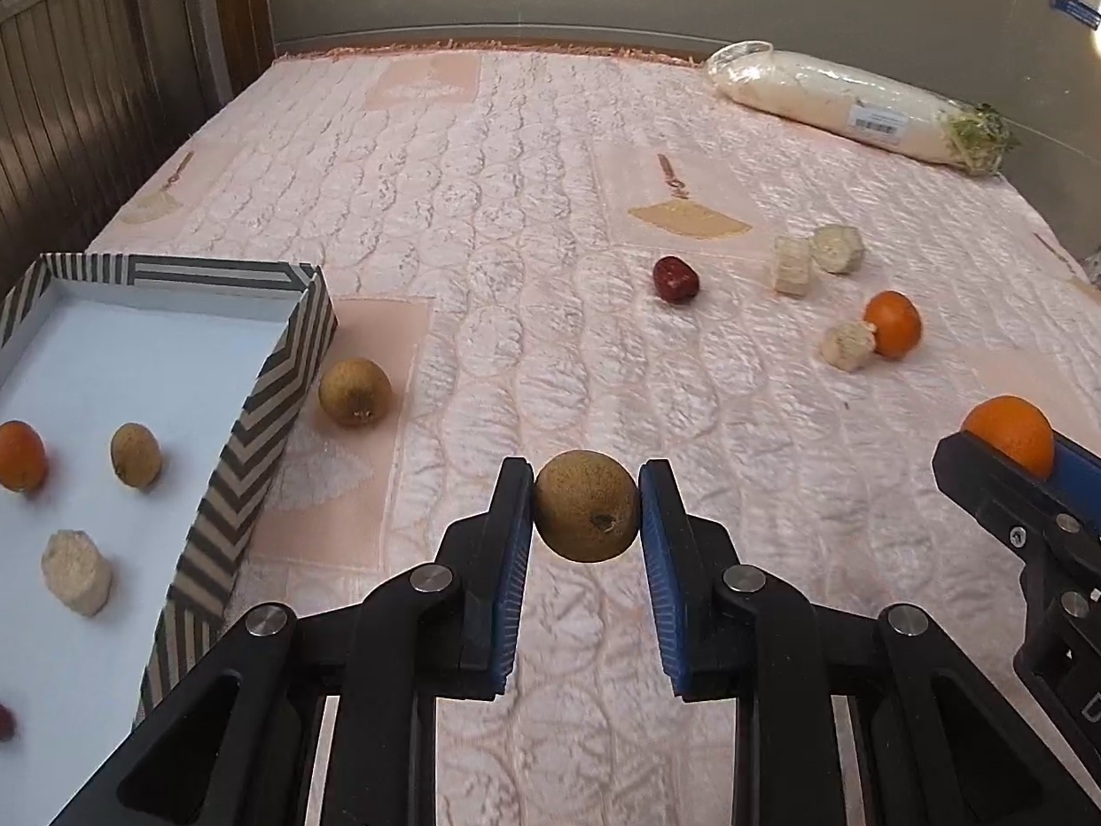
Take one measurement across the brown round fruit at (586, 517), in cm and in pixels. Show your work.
Actual size: about 2.5 cm
Endpoints: (586, 450), (586, 563)
Apparent size = 563 - 450 = 113 px
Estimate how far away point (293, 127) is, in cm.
38.5
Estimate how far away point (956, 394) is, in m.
0.24
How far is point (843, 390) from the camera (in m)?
0.24
